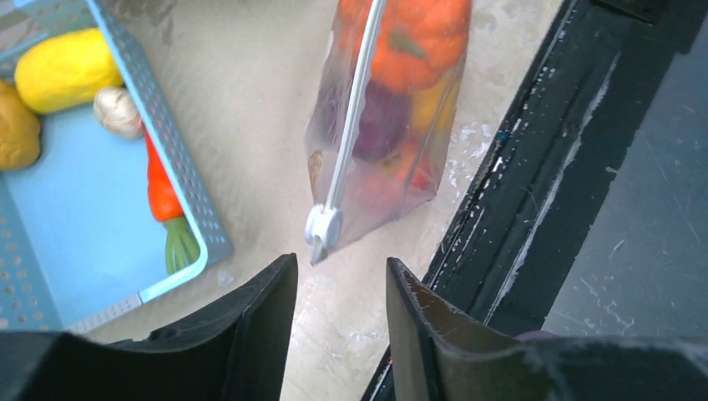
Must the end effector translate rightward to align with the light-blue basket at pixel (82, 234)? no
if the hand moves 9 cm straight ahead, does it still fall short of the light-blue basket yes
